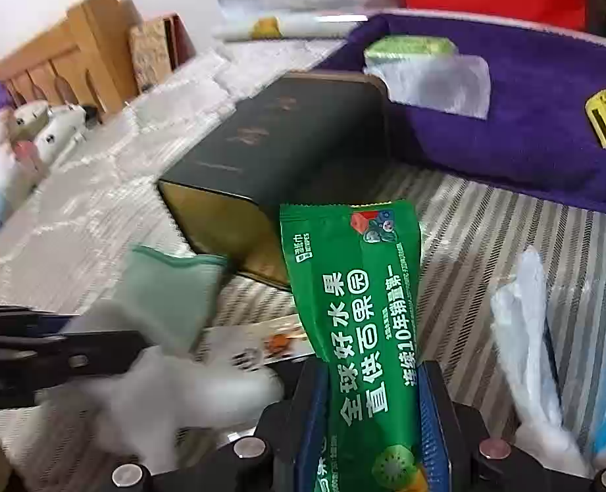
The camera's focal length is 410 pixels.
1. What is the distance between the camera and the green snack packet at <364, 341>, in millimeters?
Approx. 123 millimeters.
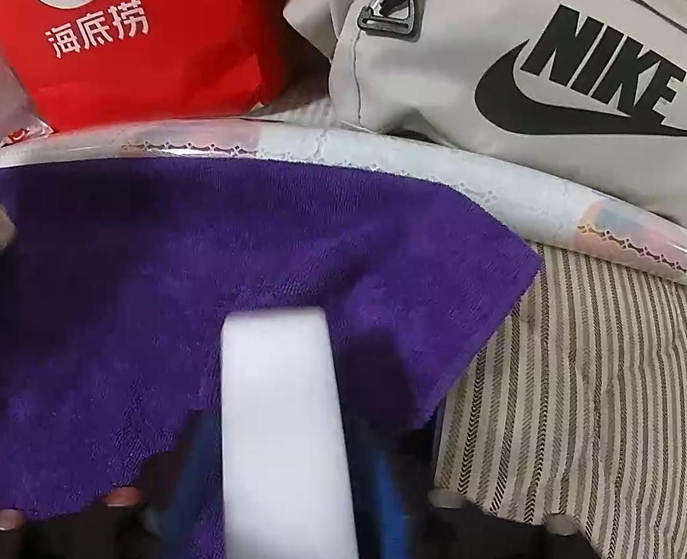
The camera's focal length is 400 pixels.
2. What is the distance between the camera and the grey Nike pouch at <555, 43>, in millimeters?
Approx. 147 millimeters.
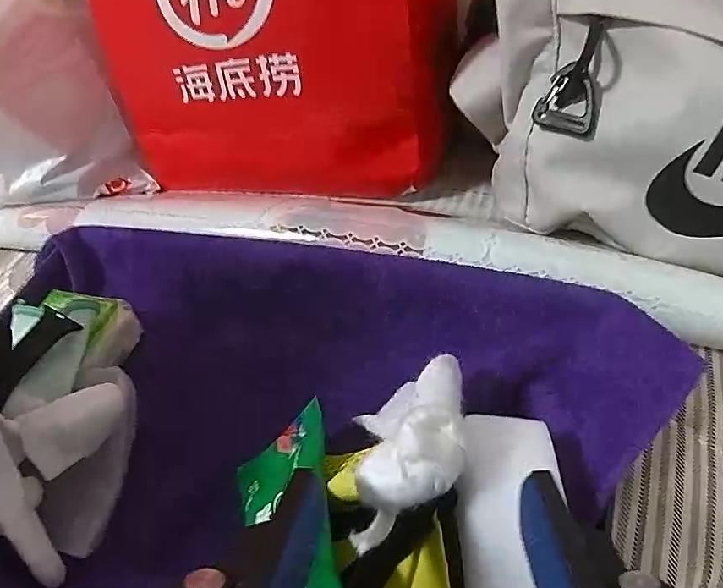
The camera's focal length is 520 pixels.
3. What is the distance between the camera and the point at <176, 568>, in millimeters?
Approx. 179 millimeters.
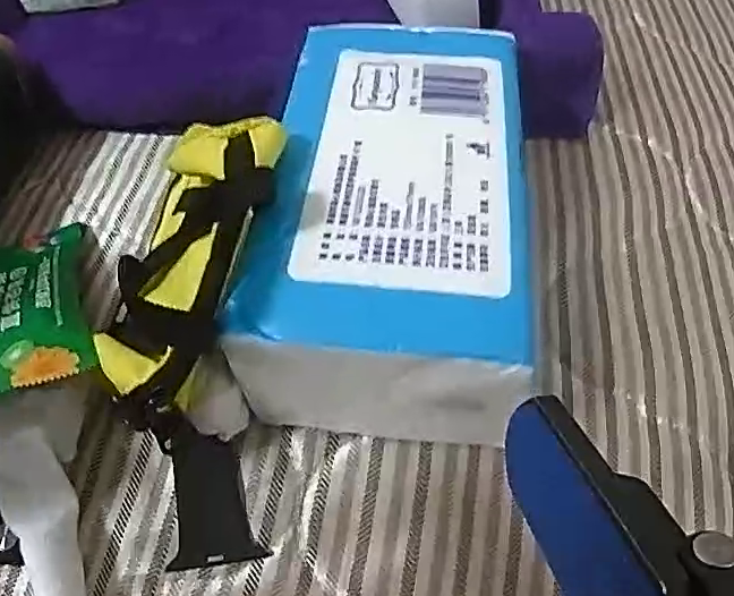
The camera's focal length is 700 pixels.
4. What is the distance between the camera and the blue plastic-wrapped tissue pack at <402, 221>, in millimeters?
Approx. 212 millimeters.
